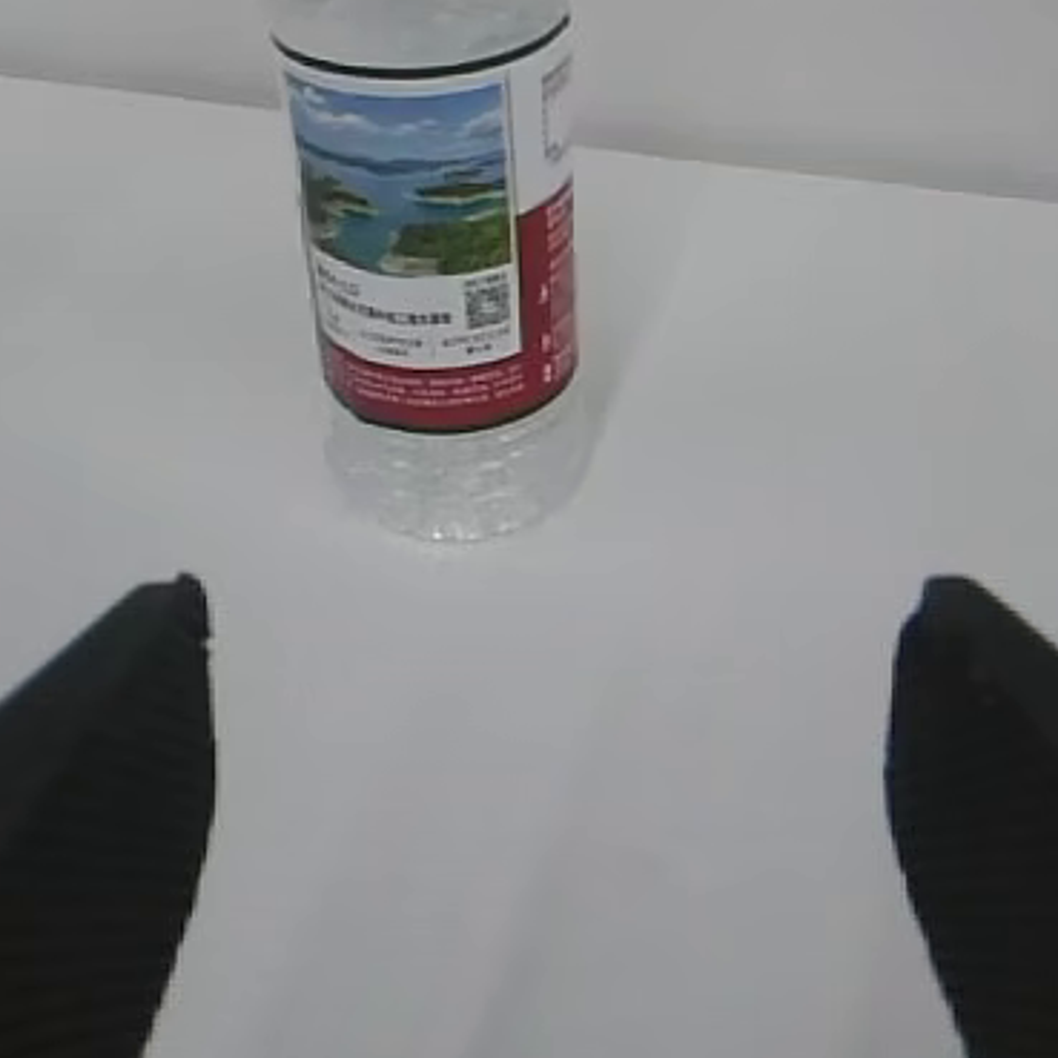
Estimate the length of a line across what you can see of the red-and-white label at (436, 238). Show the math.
Physical size: about 5.8 cm
Endpoints: (309, 251), (572, 226)
Size in pixels = sqrt((572 - 309)^2 + (251 - 226)^2) = 264 px
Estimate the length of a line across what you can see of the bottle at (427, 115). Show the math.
Physical size: about 5.8 cm
Endpoints: (293, 128), (570, 102)
Size in pixels = sqrt((570 - 293)^2 + (128 - 102)^2) = 278 px
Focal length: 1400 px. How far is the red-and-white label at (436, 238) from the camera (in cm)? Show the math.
Distance from the camera = focal length * physical size / size in pixels = 1400 * 5.8 / 264 = 30.8 cm
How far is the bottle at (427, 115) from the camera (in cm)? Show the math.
Distance from the camera = focal length * physical size / size in pixels = 1400 * 5.8 / 278 = 29.2 cm
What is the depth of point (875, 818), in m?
0.271
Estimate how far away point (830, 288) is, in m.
0.435
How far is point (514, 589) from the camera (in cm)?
32.8
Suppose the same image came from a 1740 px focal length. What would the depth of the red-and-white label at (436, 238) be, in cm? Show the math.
Distance from the camera = focal length * physical size / size in pixels = 1740 * 5.8 / 264 = 38.2 cm
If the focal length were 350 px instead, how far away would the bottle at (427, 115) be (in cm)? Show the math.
Distance from the camera = focal length * physical size / size in pixels = 350 * 5.8 / 278 = 7.3 cm
